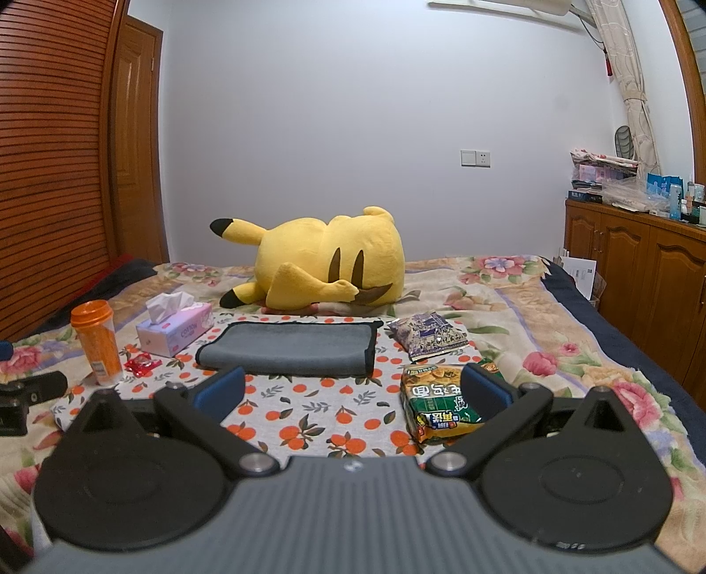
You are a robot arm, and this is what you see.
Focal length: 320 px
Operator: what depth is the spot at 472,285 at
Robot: 3.0 feet.
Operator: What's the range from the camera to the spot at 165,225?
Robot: 6.4 feet.
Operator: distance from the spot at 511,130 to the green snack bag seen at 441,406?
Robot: 5.8 feet.
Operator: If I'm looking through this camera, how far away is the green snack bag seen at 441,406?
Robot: 1.2 feet.
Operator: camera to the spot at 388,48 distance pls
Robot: 4.9 feet.
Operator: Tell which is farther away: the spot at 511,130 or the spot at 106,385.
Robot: The spot at 511,130.
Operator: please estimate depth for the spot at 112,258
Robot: 3.1 feet.
